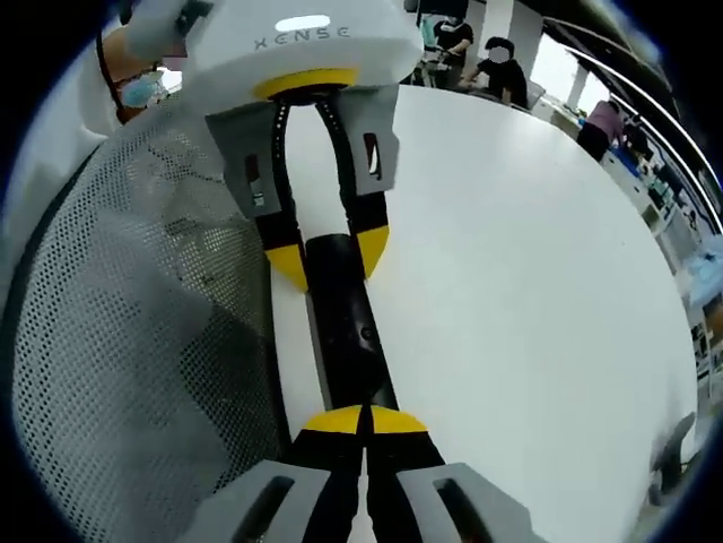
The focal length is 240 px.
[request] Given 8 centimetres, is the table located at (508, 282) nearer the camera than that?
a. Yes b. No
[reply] b.
